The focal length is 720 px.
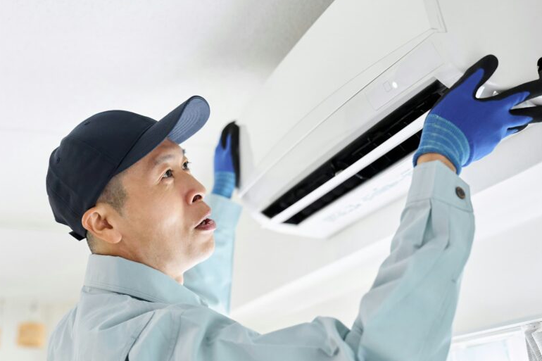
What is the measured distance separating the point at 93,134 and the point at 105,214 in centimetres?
14

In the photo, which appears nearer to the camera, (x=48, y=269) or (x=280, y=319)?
(x=280, y=319)

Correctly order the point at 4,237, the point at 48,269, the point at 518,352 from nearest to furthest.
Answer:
the point at 518,352, the point at 4,237, the point at 48,269

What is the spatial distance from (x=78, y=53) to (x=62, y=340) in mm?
821

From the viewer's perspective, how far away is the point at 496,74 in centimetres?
102

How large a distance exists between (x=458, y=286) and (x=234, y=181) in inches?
37.0

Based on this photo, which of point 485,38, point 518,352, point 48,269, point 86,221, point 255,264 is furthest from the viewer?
point 48,269

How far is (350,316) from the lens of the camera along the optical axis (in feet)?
6.98

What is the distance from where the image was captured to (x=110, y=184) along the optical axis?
126cm

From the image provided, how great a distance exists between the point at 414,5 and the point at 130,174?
56 centimetres

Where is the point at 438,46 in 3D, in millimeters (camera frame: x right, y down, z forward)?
(244, -194, 1047)

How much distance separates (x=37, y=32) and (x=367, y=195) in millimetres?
856

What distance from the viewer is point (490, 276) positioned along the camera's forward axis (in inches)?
58.3

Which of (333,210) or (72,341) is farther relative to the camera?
(333,210)

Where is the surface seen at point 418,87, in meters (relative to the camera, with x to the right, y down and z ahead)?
(0.23, -0.15, 1.13)

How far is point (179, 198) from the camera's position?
1278mm

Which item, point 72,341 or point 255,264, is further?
point 255,264

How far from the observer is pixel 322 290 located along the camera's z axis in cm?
228

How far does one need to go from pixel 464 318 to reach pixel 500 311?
5.3 inches

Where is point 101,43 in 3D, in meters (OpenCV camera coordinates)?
(-0.41, -0.33, 1.76)

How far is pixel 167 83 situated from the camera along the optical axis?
196 cm

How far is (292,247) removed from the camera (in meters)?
2.25

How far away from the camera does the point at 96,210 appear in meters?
1.25
